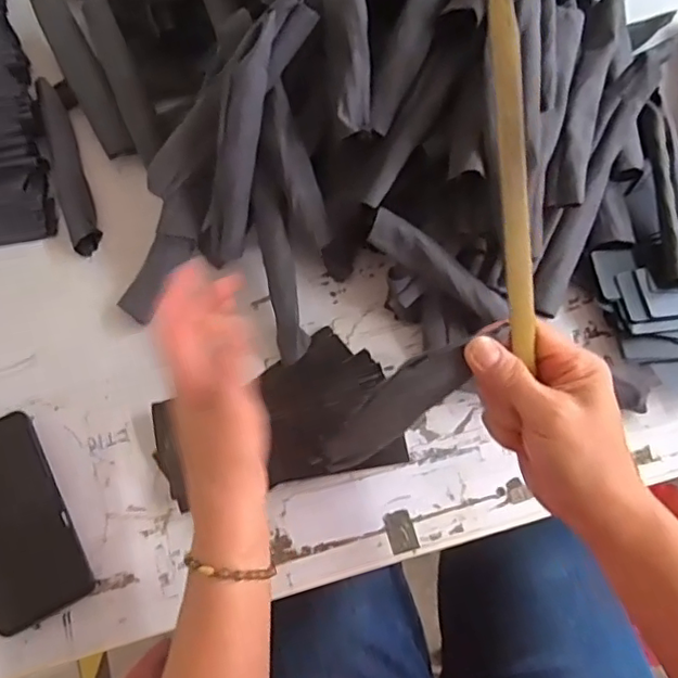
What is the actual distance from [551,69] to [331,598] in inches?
17.80

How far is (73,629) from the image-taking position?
18.15 inches

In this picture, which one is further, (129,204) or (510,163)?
(129,204)

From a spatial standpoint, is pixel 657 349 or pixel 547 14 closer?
pixel 547 14

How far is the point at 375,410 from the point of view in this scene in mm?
387

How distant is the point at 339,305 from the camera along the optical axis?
558mm

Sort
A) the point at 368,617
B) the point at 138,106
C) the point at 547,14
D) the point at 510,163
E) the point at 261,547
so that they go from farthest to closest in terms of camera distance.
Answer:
1. the point at 138,106
2. the point at 368,617
3. the point at 547,14
4. the point at 261,547
5. the point at 510,163

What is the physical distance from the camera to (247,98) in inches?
18.38

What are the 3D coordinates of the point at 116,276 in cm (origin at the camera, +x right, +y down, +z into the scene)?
(-20.7, -5.8, 56.3)

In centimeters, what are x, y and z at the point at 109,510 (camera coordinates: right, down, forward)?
(-19.0, 14.1, 49.4)

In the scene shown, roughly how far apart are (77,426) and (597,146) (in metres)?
0.491

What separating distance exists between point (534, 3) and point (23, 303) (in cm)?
48.1

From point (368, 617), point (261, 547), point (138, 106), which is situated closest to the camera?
point (261, 547)

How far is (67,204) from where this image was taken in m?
0.560

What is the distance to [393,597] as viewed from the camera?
1.839 ft

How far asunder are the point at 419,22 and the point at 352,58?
5.8cm

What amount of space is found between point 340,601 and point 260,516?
0.637 feet

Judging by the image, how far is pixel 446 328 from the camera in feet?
1.740

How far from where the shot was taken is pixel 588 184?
530 millimetres

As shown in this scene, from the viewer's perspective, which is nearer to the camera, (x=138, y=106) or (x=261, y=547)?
(x=261, y=547)

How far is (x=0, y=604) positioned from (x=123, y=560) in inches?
3.70

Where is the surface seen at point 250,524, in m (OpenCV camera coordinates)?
(-0.054, 0.112, 0.365)

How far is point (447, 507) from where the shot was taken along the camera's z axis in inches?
19.86
